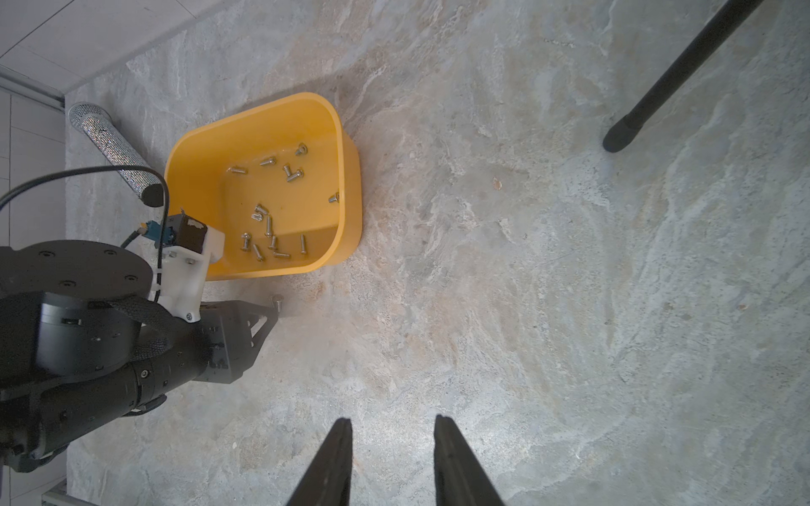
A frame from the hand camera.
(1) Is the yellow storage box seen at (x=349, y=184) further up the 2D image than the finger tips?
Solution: yes
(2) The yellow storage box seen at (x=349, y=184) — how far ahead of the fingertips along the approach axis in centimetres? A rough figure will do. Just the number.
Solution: 22
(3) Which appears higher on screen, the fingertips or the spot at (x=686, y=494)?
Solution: the fingertips
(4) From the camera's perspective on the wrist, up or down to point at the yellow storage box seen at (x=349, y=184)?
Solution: up
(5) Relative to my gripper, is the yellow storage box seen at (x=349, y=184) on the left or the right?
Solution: left
